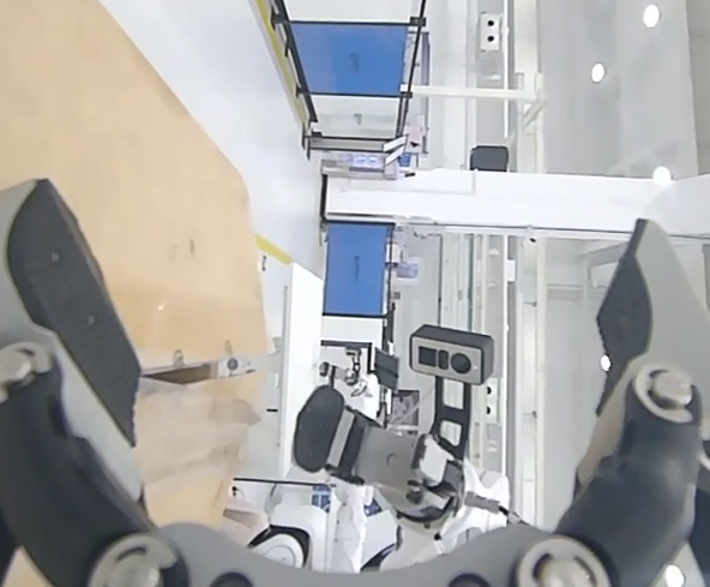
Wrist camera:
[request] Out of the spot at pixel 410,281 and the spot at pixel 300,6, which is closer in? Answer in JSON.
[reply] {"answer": "spot at pixel 300,6"}
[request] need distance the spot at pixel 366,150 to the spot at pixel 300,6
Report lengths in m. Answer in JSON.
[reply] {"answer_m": 3.12}
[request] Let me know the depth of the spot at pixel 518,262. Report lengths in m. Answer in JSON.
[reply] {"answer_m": 7.91}
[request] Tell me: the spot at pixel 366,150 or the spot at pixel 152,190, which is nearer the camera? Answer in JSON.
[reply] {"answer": "spot at pixel 152,190"}
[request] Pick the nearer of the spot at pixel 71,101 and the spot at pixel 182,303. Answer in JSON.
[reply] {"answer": "spot at pixel 71,101"}
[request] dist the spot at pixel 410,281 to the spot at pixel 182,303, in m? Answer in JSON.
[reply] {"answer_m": 8.03}
